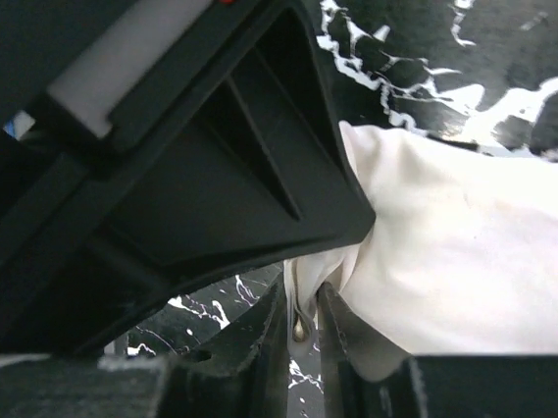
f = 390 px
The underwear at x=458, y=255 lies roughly 2.3 inches from the fingertips.
